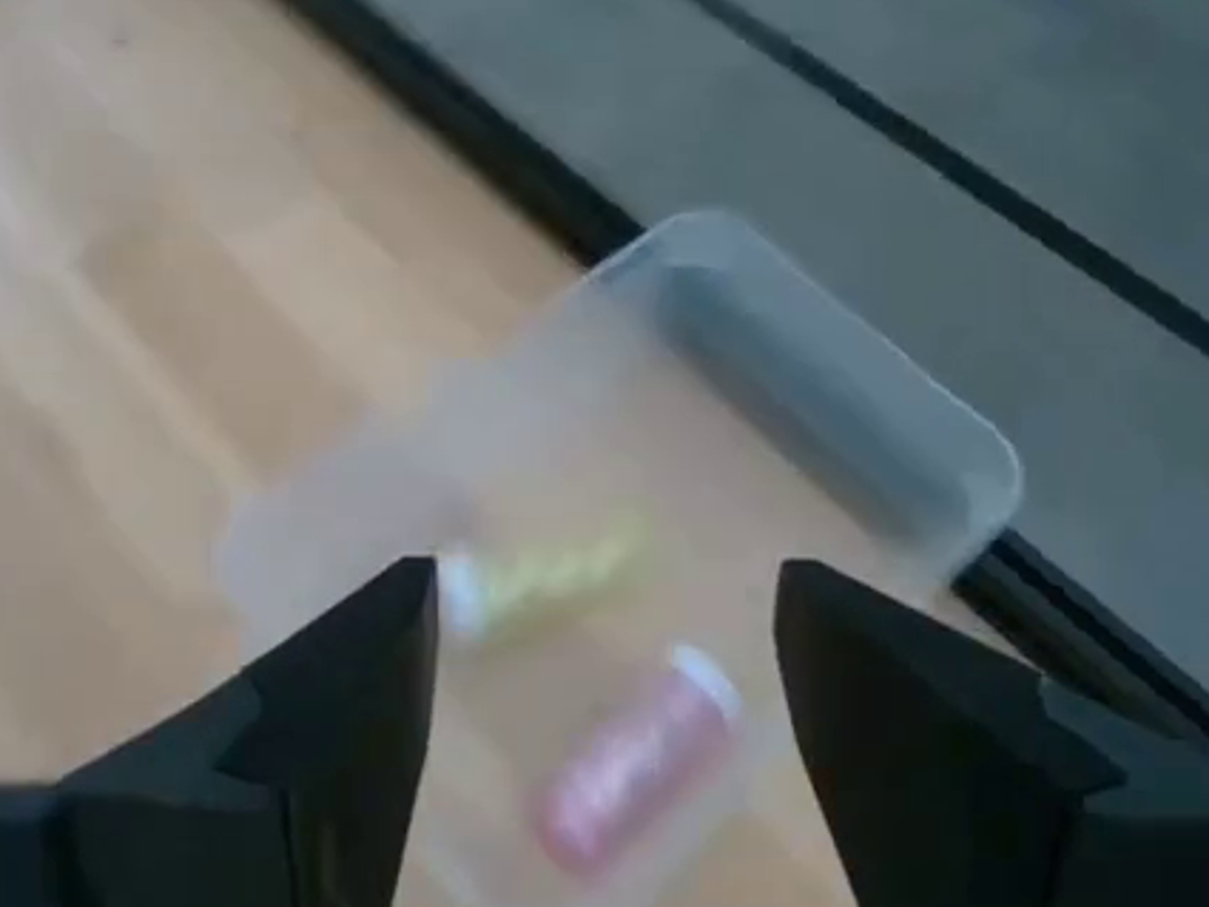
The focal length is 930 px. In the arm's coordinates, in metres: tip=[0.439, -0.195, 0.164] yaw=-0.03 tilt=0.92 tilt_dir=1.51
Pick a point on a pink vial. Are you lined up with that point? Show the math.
Pink vial: pixel (661, 743)
Going straight down, the gripper lands at: (524, 859)
Gap right in the image ≈ 0.038 m
Gap up in the image ≈ 0.029 m
Image right, in the arm's axes = (cos(yaw), sin(yaw)) = (cos(-0.03), sin(-0.03)) = (1.000, -0.030)
Image up, in the arm's axes = (-sin(yaw), cos(yaw)) = (0.030, 1.000)
Move = gap right × image right + gap up × image up = 0.038 × (1.000, -0.030) + 0.029 × (0.030, 1.000) = (0.039, 0.028) m
Target = tip + move = (0.439, -0.195) + (0.039, 0.028) = (0.478, -0.167) m
Length of the move = √(0.039² + 0.028²) = 0.048 m
Lined up (within 0.02 m)? 0.048 ≥ 0.02, so no
